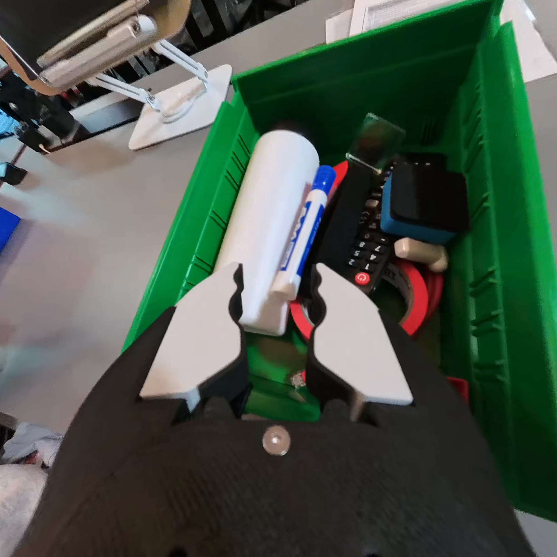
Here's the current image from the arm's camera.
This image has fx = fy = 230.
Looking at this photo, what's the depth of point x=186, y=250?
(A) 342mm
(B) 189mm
B
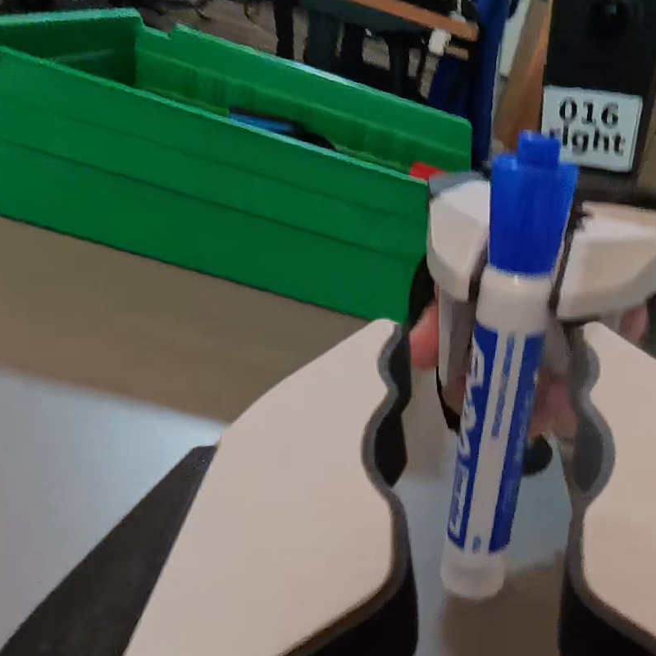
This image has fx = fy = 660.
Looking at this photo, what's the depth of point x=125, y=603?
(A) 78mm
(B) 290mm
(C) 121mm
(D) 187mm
A
